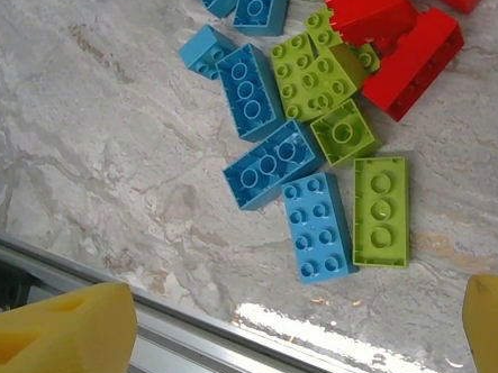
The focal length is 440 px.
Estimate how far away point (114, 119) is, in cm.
39.5
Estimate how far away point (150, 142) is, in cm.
37.0
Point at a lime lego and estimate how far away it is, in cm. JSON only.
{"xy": [380, 210], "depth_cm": 26.5}
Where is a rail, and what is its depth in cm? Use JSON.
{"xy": [182, 349], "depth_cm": 31.9}
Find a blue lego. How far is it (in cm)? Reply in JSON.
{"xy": [318, 226], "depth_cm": 26.8}
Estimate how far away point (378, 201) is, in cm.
26.2
